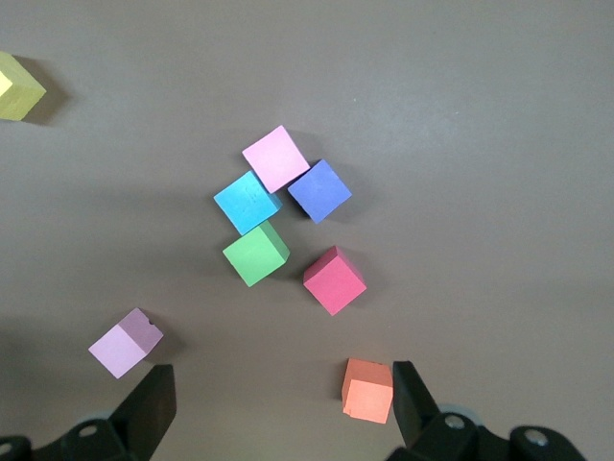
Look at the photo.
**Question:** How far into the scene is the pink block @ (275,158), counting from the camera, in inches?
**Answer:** Its depth is about 18.0 in.

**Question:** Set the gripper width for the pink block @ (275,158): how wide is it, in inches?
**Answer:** Close to 2.3 in.

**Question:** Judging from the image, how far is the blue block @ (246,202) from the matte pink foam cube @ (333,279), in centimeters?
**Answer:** About 14.9 cm apart.

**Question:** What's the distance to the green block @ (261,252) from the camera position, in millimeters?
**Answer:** The depth is 480 mm.

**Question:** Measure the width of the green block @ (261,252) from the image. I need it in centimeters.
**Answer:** 7.4 cm or so.

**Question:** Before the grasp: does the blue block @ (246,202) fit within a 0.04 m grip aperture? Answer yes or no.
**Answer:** no

